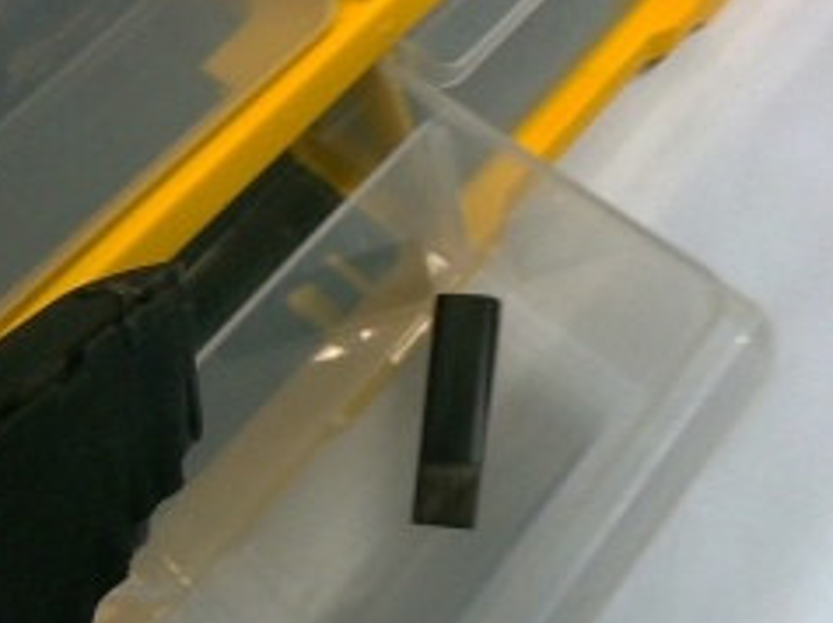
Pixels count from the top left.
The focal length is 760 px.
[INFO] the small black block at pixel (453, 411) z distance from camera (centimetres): 19.4
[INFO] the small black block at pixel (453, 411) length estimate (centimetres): 5.9
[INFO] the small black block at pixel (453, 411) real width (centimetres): 1.6
